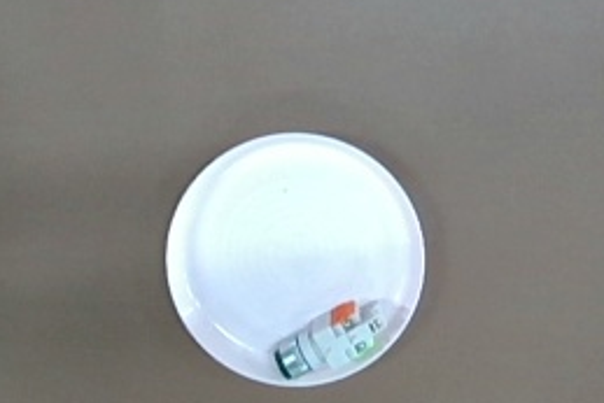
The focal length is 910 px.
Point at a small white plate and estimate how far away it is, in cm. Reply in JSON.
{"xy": [295, 224], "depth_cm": 65.6}
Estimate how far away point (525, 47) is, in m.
0.65
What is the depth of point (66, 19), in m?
0.65
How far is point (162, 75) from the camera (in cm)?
64.9
